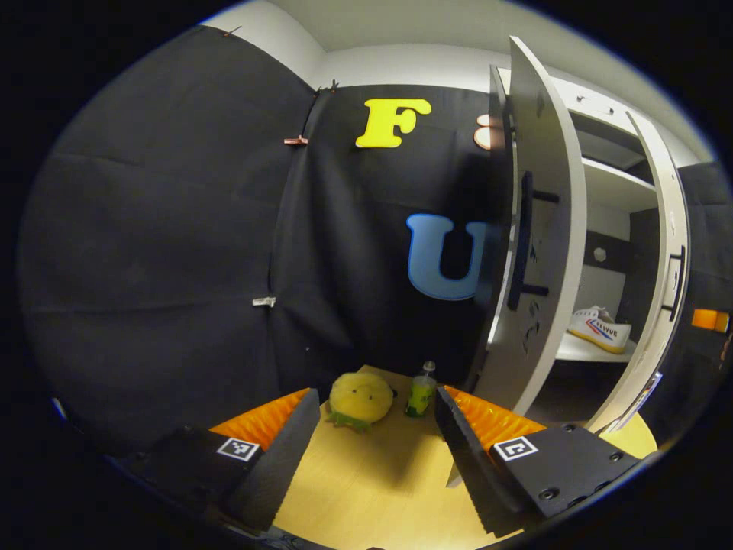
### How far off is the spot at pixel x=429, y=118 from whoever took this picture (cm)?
73.4

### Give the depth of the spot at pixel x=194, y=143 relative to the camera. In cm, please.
45.4

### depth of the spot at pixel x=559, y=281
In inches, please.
6.2

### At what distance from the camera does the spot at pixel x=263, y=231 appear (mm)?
801

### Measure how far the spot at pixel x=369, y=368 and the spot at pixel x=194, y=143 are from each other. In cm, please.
103.1

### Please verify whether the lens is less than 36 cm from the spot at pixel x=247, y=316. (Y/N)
N

